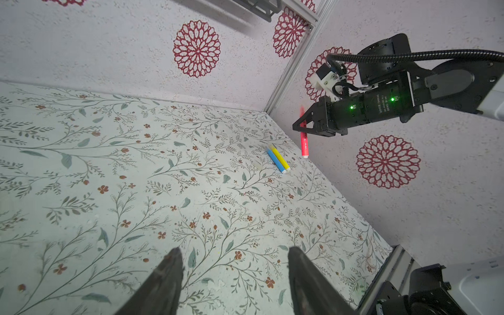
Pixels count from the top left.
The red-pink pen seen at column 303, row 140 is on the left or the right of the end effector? Right for the red-pink pen seen at column 303, row 140.
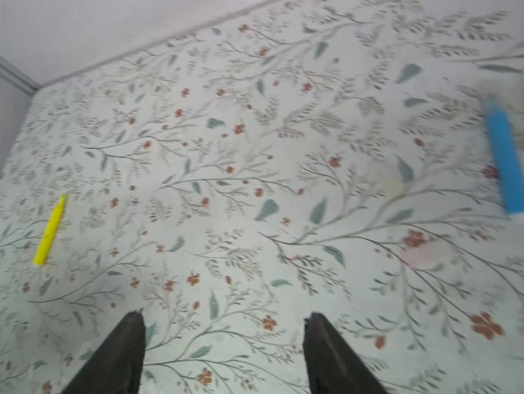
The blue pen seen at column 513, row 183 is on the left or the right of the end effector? Right for the blue pen seen at column 513, row 183.
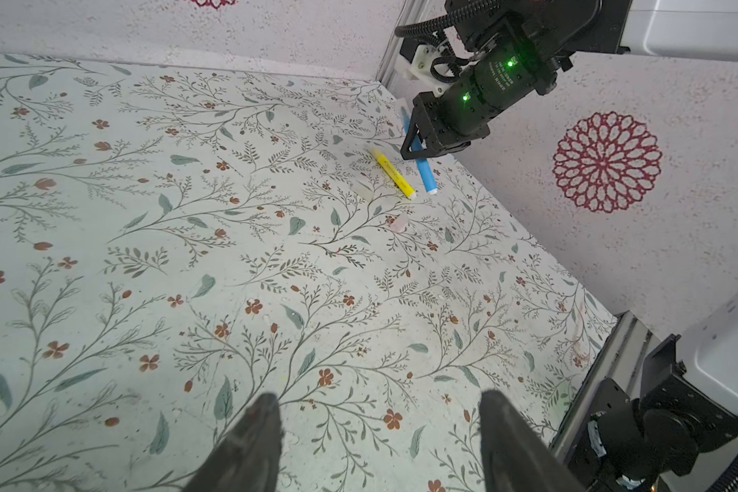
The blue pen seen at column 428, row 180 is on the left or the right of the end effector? Right for the blue pen seen at column 428, row 180.
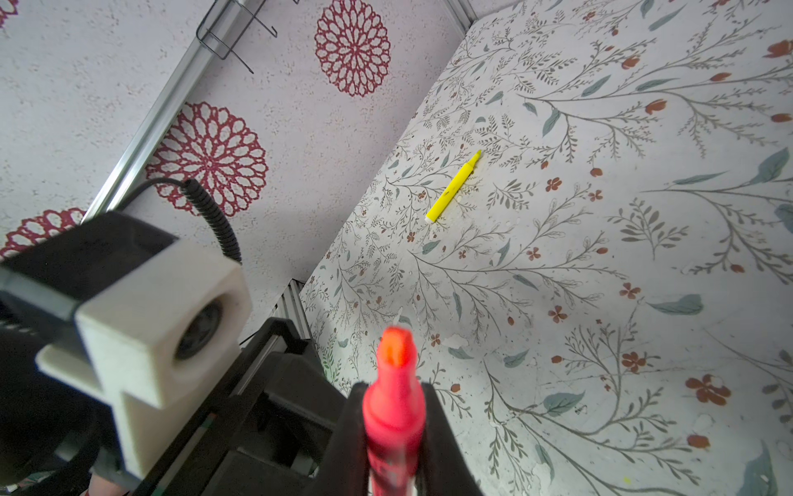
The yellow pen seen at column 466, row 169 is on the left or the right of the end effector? Right for the yellow pen seen at column 466, row 169.
